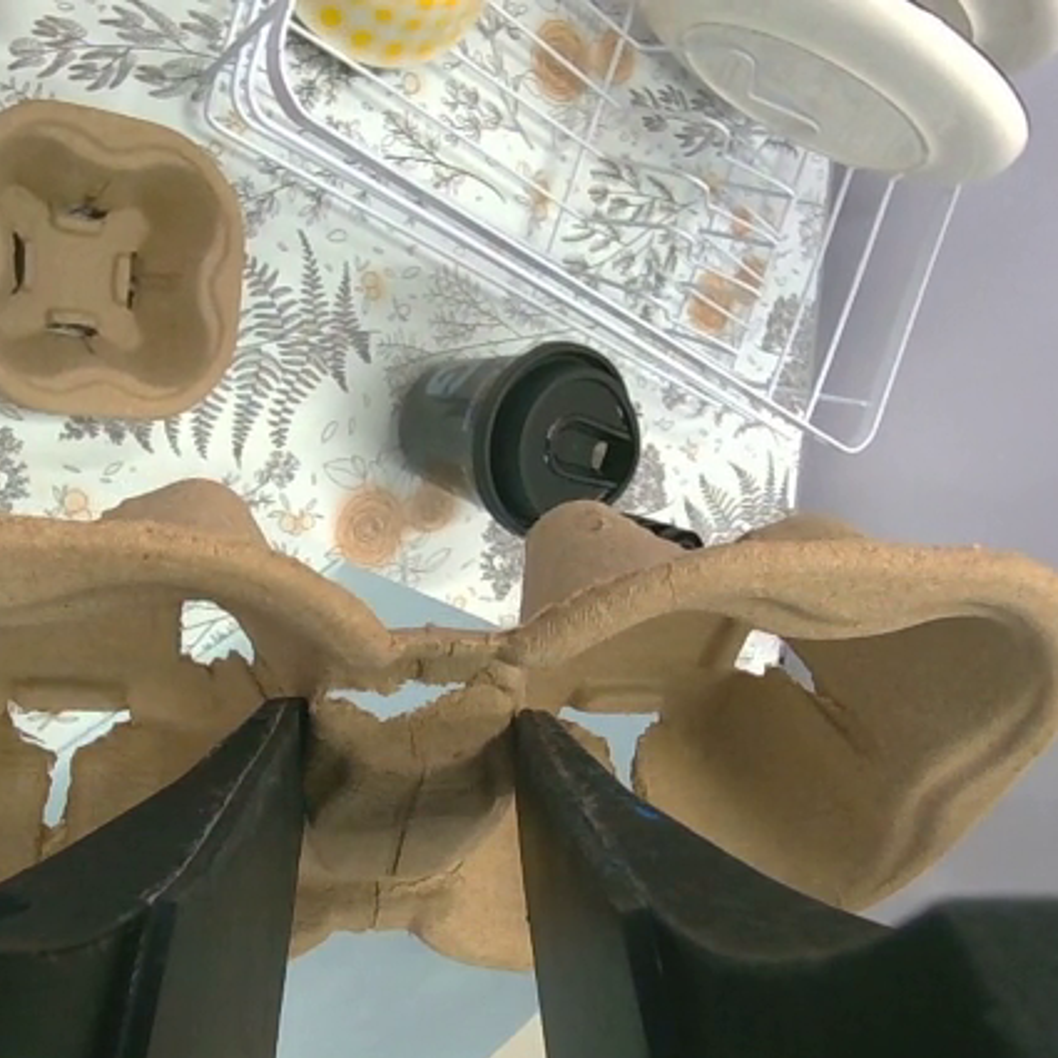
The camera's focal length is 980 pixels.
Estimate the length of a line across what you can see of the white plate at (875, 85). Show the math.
Physical span: about 16.9 cm
Edge pixels: (673, 47), (1021, 108)
Span in the image = sqrt((1021 - 673)^2 + (108 - 47)^2) = 353 px
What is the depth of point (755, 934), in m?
0.065
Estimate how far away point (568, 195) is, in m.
0.532
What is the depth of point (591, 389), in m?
0.435
